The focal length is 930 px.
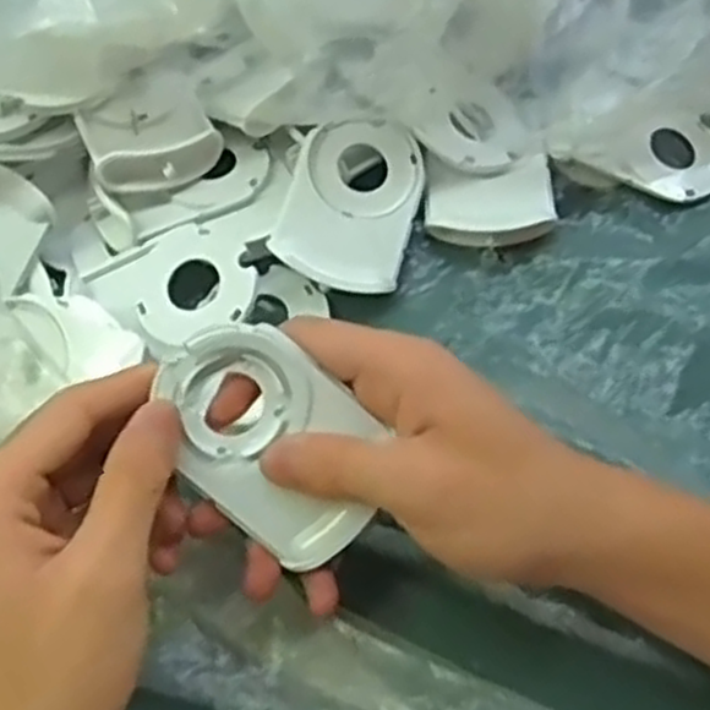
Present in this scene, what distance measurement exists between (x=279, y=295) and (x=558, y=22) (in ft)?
0.60

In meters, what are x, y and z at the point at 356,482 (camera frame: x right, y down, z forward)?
(0.001, 0.039, 0.305)

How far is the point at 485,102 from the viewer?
17.23 inches

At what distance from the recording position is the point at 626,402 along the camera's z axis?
0.39 meters

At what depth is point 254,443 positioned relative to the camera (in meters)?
0.32

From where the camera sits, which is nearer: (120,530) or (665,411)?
(120,530)

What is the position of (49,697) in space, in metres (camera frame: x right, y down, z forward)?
(-0.081, 0.089, 0.267)

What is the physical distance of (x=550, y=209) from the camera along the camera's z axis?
1.351 ft

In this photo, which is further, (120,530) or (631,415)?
(631,415)

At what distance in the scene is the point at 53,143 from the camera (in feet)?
1.34

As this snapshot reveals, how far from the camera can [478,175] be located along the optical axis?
1.393 feet

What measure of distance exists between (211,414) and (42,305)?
10.7cm

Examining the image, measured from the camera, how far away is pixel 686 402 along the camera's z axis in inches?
15.47

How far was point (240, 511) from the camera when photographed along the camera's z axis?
321mm

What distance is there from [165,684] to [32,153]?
22.6 centimetres

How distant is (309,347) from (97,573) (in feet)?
0.32

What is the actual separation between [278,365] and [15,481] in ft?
0.29

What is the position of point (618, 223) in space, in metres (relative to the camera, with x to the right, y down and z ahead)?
(0.122, -0.061, 0.426)

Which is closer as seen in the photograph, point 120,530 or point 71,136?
point 120,530

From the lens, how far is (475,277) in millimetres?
419
